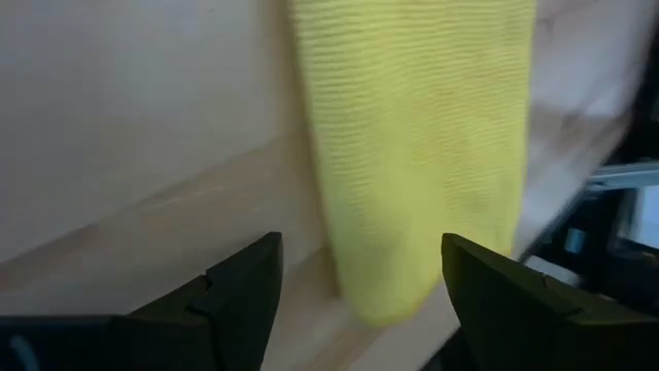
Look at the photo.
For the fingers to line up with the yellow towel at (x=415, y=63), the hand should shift 0.016 m to the right.
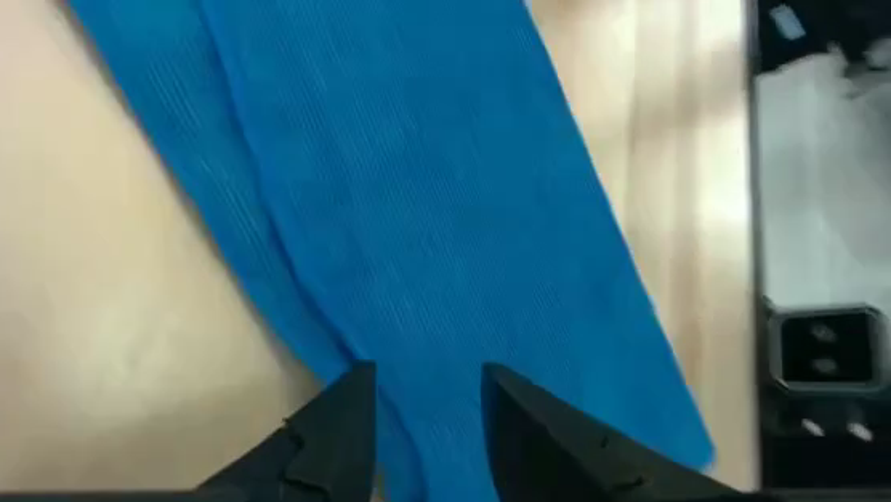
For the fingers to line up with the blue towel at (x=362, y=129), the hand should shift 0.016 m to the left.
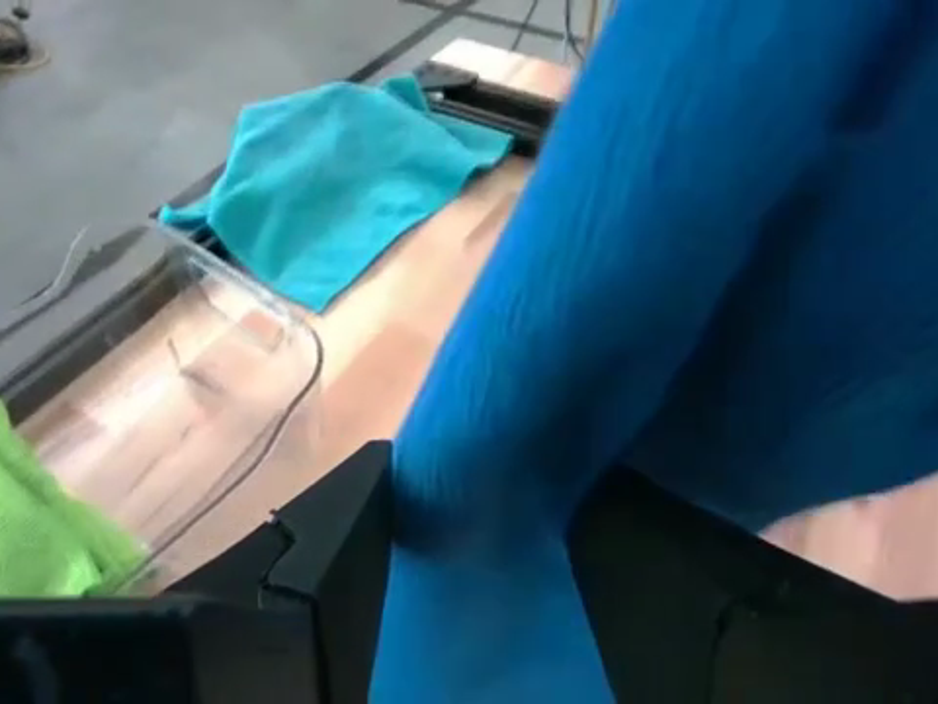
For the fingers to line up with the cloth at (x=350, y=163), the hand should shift 0.068 m to the left.
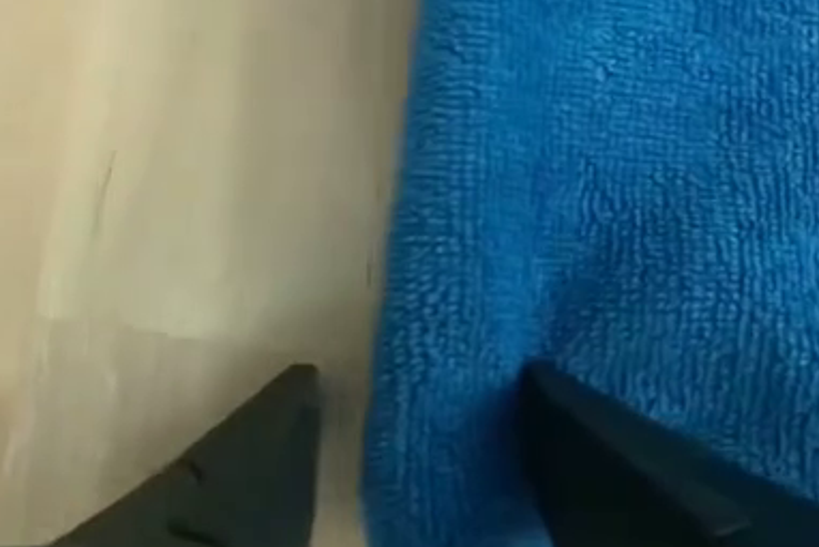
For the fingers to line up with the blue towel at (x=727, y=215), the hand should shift 0.044 m to the right.
